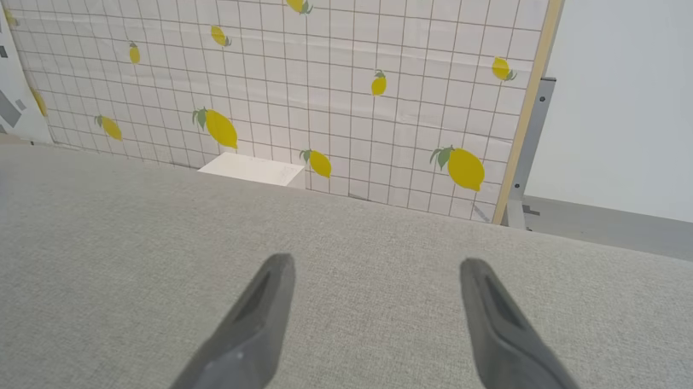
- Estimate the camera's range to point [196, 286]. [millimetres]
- Roughly 312 mm from the viewpoint.
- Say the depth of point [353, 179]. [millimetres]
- It's roughly 1010 mm from the lens.
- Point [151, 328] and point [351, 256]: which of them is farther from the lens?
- point [351, 256]
